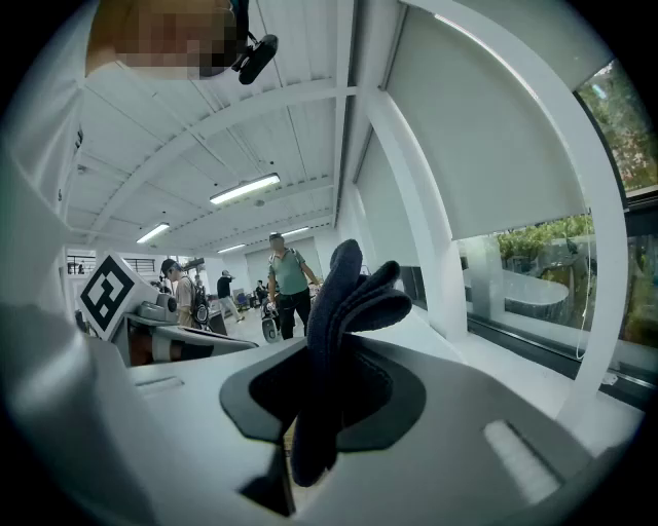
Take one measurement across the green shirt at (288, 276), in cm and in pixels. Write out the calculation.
True span ≈ 53.7 cm
Opposite edges: (284, 253), (291, 294)
Span in pixels = √((291 - 284)² + (294 - 253)²) = 42 px
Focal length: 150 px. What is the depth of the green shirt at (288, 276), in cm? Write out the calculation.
Distance = focal length × true span / span in pixels = 150 × 53.7 / 42 = 191.8 cm
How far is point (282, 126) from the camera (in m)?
1.537
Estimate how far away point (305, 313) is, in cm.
201.8
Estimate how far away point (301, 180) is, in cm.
286.5
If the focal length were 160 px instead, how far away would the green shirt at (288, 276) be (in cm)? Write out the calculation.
Distance = focal length × true span / span in pixels = 160 × 53.7 / 42 = 204.6 cm
